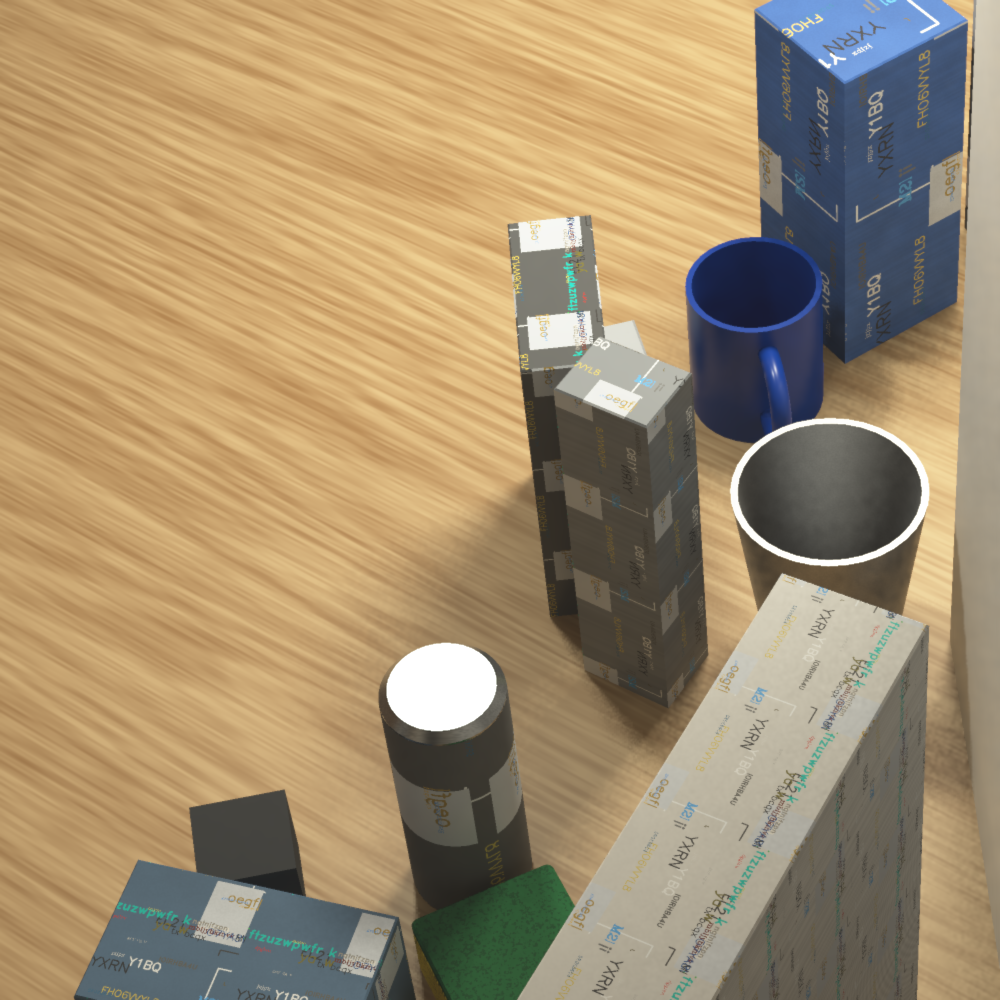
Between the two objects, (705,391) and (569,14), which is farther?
(569,14)

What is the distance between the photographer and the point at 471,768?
1.175 m

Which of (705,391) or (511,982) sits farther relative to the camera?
(705,391)

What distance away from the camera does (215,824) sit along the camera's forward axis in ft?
4.106

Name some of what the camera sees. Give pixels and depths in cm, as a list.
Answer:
- can (455, 770): 117.3 cm
- box (864, 155): 136.3 cm

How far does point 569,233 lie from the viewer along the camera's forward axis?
129.7 centimetres

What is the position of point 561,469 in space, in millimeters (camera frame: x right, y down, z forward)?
(28, -14, 1290)

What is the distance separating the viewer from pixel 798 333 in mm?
1381

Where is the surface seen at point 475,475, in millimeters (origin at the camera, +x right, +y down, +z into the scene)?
(-12, -12, 1432)

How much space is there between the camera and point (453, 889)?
1.238 m

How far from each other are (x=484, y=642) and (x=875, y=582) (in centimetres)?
20.2

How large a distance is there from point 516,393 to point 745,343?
14.3 centimetres

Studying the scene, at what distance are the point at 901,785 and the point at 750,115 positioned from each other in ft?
2.175

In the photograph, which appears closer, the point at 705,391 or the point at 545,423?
the point at 545,423

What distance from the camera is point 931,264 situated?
1.448 metres

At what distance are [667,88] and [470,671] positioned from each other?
541 mm

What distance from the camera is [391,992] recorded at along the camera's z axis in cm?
119.0

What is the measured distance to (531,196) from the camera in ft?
5.135
